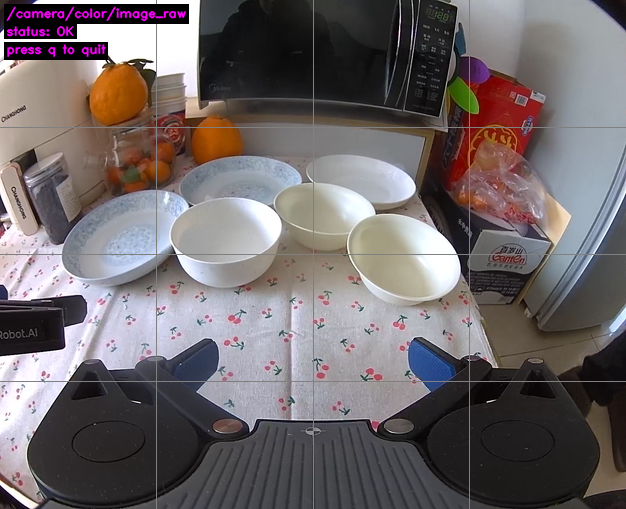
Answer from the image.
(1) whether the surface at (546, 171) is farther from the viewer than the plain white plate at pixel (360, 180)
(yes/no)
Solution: yes
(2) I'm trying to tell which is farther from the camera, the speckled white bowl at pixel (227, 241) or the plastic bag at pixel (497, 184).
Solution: plastic bag
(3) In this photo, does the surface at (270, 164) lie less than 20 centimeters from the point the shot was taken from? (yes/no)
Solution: no
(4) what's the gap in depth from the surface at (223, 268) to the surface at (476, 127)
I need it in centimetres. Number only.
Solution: 32.2
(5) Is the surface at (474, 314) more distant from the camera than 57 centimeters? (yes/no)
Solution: no
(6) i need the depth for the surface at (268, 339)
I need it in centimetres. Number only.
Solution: 23.3
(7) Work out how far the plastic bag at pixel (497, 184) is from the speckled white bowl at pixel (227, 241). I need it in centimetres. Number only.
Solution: 58.6
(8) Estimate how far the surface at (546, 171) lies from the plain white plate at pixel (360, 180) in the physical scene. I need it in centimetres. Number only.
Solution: 55.3
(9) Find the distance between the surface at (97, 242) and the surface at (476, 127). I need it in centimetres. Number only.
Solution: 76.6
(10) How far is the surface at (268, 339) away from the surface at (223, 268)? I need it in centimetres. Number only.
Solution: 6.9
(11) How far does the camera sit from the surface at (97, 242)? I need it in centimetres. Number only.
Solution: 29.5
